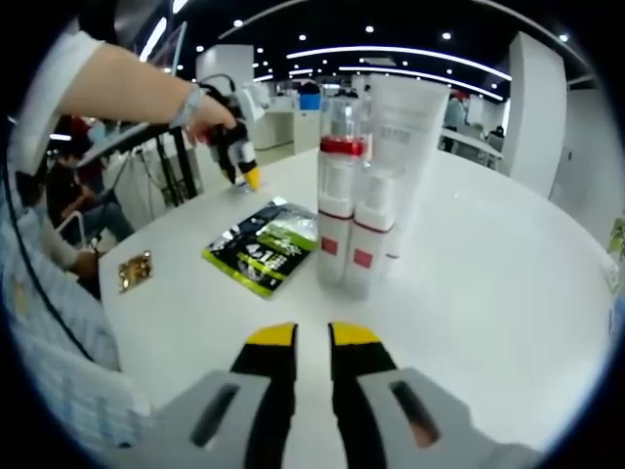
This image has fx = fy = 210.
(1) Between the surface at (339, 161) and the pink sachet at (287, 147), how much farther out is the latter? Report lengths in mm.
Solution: This image doesn't seem to have a pink sachet in it.
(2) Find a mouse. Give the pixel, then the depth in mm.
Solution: This image doesn't seem to have a mouse in it.
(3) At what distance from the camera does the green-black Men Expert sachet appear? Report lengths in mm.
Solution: 247 millimetres
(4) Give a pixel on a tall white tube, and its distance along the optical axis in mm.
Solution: (410, 137), 123 millimetres
